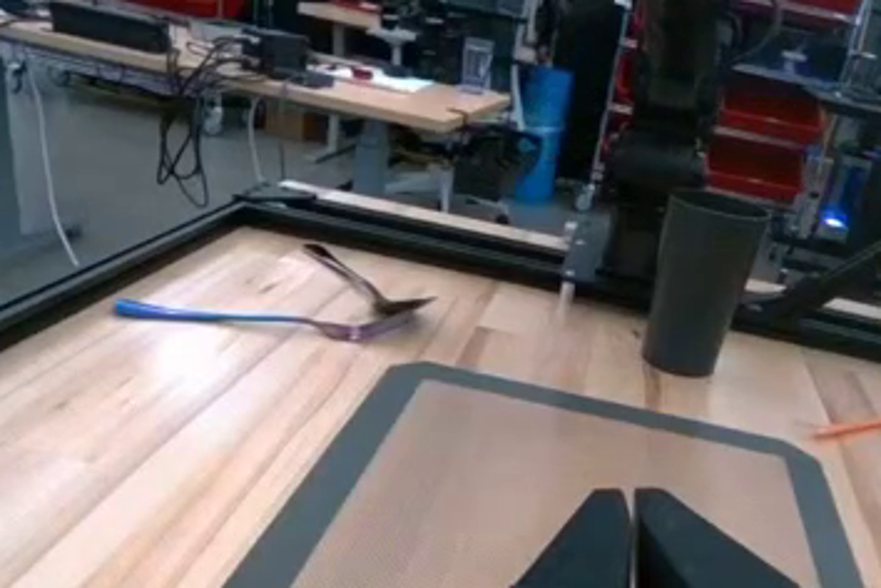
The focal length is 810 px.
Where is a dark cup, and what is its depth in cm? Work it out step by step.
Location: (700, 277)
Endpoints: (674, 372), (724, 195)
Size in the image = √((724 − 674)² + (372 − 195)²) = 184 px
Physical size ≈ 14.8 cm
Distance = focal length × physical size ÷ size in the image = 810 × 14.8 ÷ 184 = 65.2 cm
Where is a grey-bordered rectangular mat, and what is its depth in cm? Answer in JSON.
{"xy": [411, 384], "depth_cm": 53.2}
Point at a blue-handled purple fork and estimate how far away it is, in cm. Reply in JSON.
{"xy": [257, 317], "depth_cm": 57.8}
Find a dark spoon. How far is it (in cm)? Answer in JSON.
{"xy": [364, 285], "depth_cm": 66.6}
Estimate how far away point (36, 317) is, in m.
0.500
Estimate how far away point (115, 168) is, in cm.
362.5
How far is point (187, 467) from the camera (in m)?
0.405
